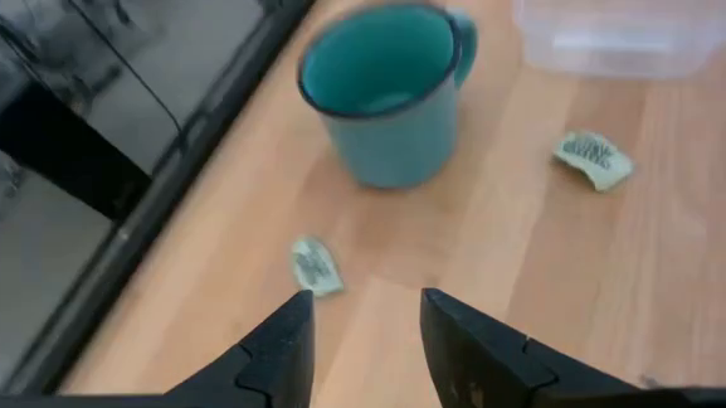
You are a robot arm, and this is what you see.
Judging by the camera view, is the pale green Stevia packet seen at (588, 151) farther away than 40 centimetres from the gripper's fingertips, straight-line? Reply YES or NO. Answer: NO
In camera-relative terms, what left/right, up/down and forward/back movement carries the pale green Stevia packet seen at (588, 151) to the position of the teal mug seen at (386, 62)? [centimeters] Positive means right and up and forward. Answer: (-13.7, 8.1, 4.3)
